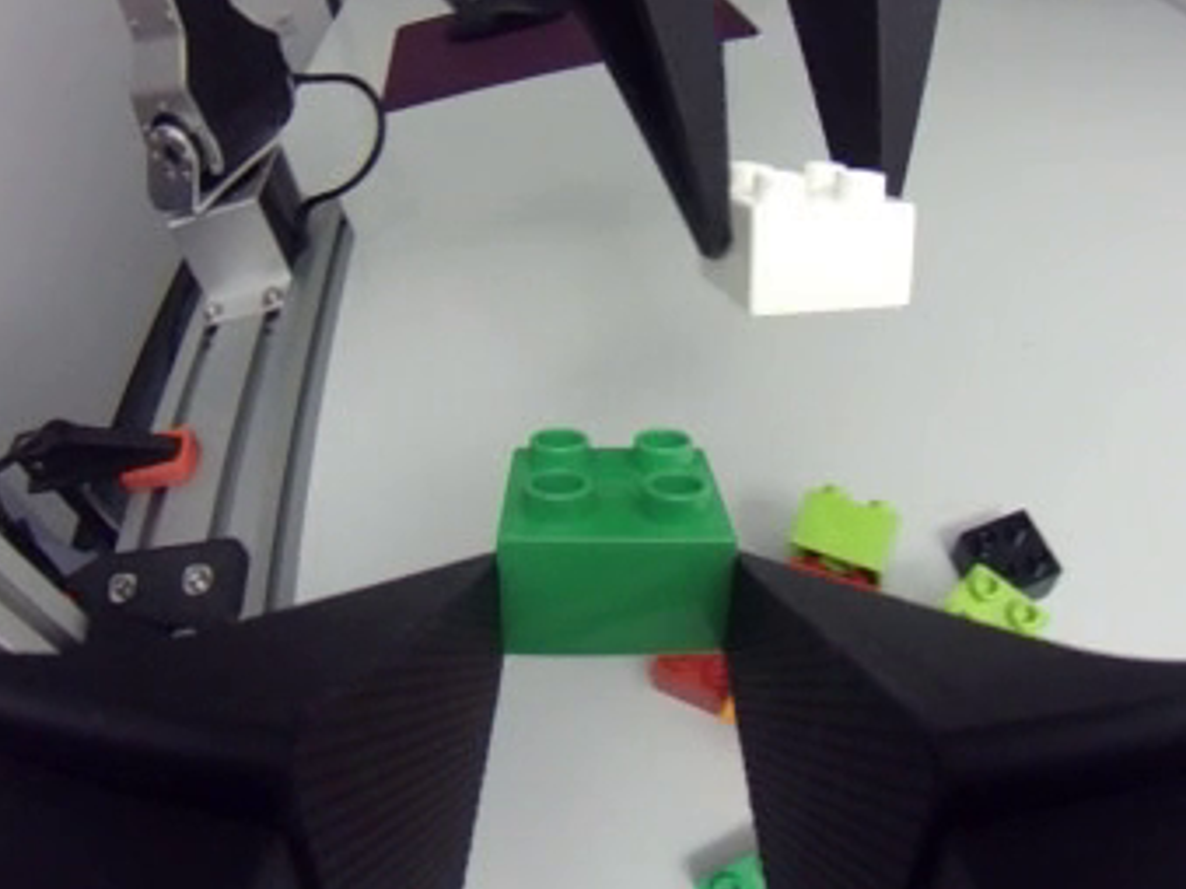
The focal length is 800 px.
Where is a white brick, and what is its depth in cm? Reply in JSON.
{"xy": [816, 243], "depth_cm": 13.1}
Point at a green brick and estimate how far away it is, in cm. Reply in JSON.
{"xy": [620, 533], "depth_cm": 10.3}
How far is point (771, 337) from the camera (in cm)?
39.1
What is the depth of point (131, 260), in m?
1.653
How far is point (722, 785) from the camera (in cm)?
23.9
